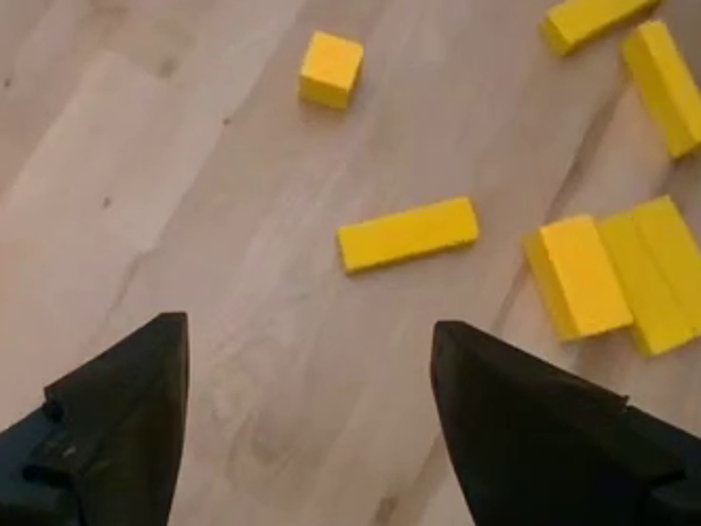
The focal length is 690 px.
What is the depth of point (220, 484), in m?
0.360
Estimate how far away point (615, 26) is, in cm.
40.4
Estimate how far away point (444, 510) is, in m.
0.353
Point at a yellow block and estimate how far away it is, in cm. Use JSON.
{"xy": [406, 235], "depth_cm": 37.4}
